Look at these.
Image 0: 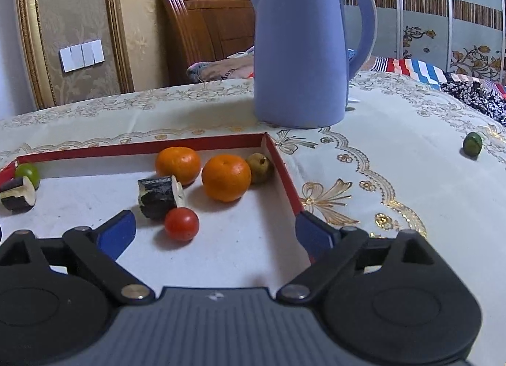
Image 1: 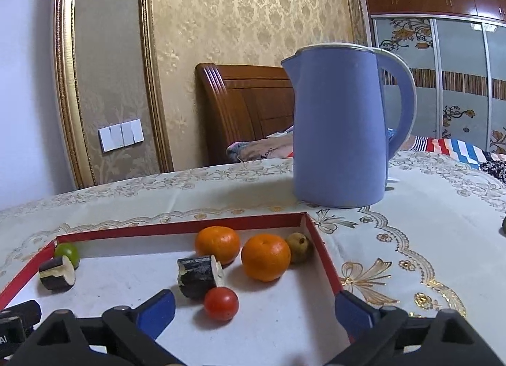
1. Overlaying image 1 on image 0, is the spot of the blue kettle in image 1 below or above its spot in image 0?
below
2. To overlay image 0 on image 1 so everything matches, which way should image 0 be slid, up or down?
down
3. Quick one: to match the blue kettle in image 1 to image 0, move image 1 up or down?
up
